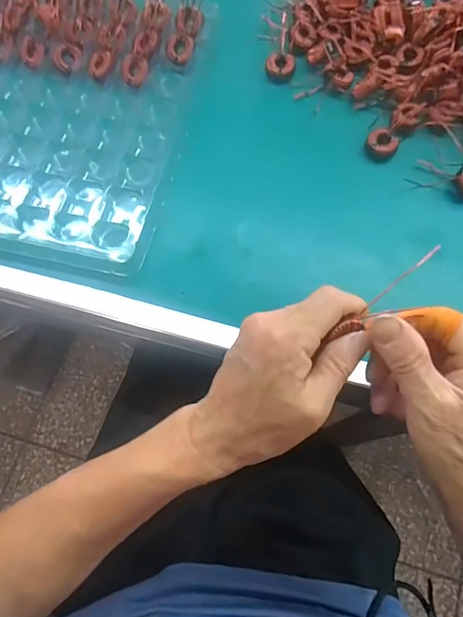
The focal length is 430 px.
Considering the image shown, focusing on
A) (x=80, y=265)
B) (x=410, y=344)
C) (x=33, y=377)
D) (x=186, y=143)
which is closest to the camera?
(x=410, y=344)

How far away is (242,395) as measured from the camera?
0.242m

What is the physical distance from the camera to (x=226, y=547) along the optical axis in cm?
37.0

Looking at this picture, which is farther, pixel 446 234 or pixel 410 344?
pixel 446 234

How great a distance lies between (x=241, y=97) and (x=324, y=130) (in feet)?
0.271

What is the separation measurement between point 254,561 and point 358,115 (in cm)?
40.6

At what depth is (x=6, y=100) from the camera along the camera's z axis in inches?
15.95

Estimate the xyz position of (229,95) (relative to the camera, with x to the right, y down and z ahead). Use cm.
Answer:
(-0.2, -19.6, 40.3)

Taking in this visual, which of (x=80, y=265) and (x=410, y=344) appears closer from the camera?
(x=410, y=344)

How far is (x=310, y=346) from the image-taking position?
240 mm

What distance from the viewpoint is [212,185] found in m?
0.373

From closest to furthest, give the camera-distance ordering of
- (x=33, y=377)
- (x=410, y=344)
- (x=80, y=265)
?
(x=410, y=344) < (x=80, y=265) < (x=33, y=377)

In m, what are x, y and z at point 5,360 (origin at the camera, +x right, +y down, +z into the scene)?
(-0.454, 0.104, 0.873)

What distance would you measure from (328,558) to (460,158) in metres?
0.358

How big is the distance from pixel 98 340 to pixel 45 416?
0.211 m

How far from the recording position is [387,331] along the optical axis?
0.792 ft

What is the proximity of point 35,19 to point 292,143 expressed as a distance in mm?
278

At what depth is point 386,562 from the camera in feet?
1.296

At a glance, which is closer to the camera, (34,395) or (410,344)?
(410,344)

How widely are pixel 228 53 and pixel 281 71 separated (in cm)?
5.4

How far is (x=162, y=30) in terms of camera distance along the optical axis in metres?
0.414

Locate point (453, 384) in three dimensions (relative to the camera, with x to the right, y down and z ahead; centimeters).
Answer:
(12.2, 4.2, 23.7)

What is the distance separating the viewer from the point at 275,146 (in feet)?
1.282
